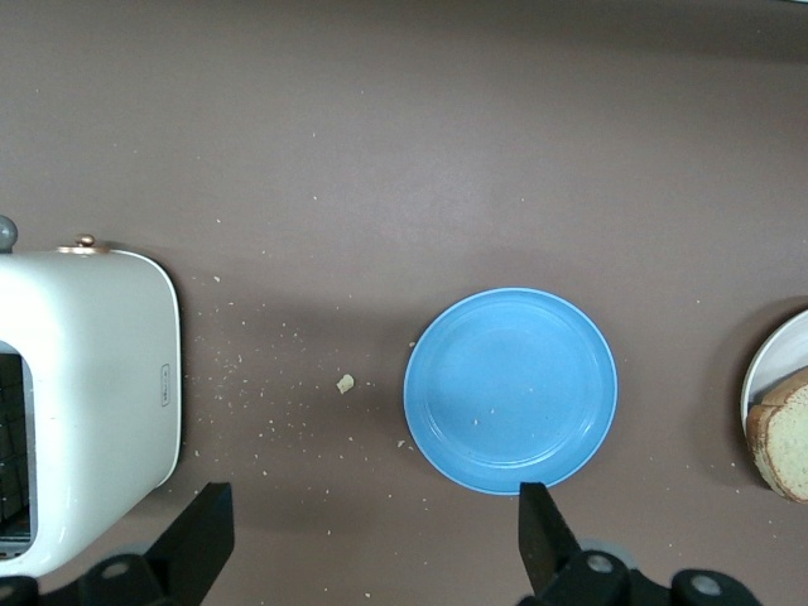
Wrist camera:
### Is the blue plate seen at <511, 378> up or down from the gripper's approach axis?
To aim directly at the blue plate seen at <511, 378>, the end effector must shift, in its own frame, down.

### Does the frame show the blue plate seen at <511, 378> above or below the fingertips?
The blue plate seen at <511, 378> appears above the fingertips in the frame.

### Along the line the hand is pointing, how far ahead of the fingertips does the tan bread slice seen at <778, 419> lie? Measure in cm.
The axial distance from the jaws to the tan bread slice seen at <778, 419> is 27 centimetres.

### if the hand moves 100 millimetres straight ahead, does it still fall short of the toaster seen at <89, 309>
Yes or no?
yes

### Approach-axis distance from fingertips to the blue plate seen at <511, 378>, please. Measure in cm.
For the fingertips to be even with the blue plate seen at <511, 378>, the arm must advance 30 centimetres.

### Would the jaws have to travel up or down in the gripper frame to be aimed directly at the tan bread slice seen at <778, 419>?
In the tool frame, pointing straight at the tan bread slice seen at <778, 419> requires the gripper to move down.

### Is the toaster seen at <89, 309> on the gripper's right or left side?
To center on the toaster seen at <89, 309>, the arm must translate left.

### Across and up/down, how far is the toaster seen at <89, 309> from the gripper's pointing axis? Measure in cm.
The sideways and vertical offset from the gripper's axis to the toaster seen at <89, 309> is 21 centimetres left and 5 centimetres up.

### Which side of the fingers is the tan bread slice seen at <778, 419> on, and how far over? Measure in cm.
With respect to the gripper tips, the lateral displacement of the tan bread slice seen at <778, 419> is 34 centimetres right.

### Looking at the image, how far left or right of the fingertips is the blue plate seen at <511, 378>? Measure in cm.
The arm's lateral step to align the jaws with the blue plate seen at <511, 378> is 11 centimetres right.

